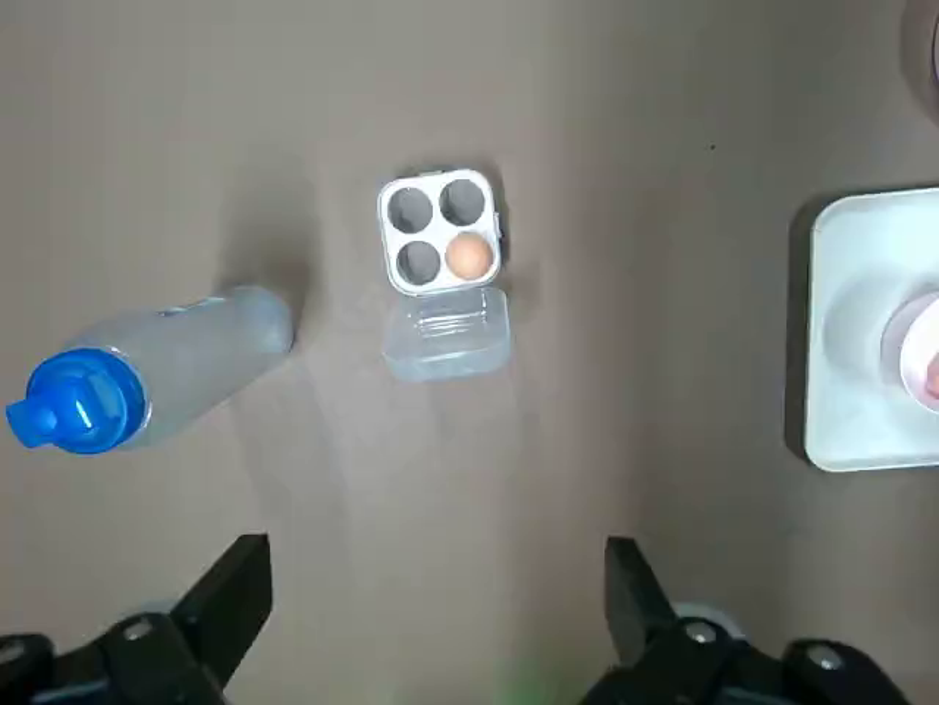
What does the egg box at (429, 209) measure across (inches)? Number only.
4.1
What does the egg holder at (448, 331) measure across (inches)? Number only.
4.0
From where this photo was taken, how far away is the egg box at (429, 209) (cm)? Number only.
51.6
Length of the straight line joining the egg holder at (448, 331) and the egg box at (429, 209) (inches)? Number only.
4.4
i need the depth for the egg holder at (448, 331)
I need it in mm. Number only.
525
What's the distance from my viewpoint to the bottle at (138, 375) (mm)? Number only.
341
